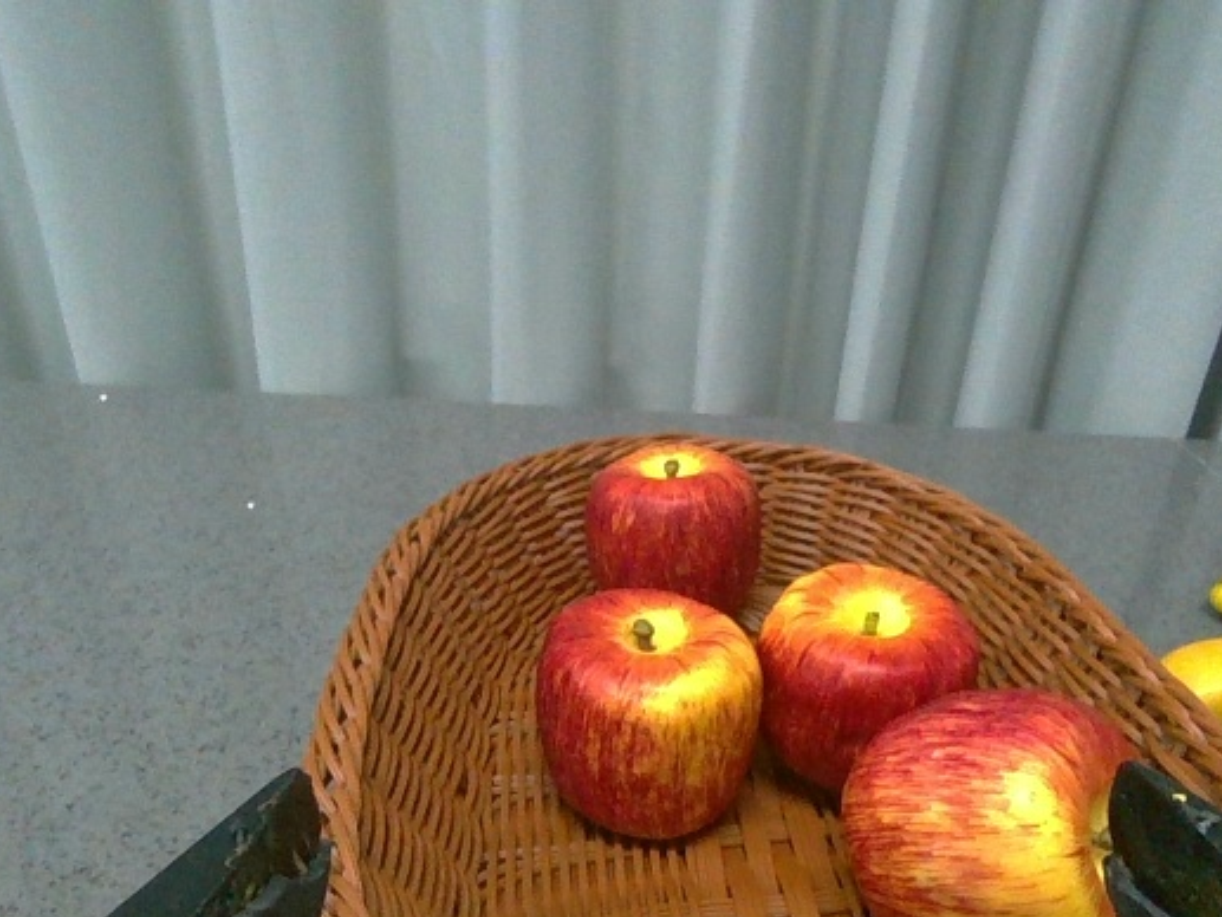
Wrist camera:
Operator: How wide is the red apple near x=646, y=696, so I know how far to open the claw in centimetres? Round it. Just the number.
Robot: 6
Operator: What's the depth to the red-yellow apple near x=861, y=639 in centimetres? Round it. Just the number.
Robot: 27
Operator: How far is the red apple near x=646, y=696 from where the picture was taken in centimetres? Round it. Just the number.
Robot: 26
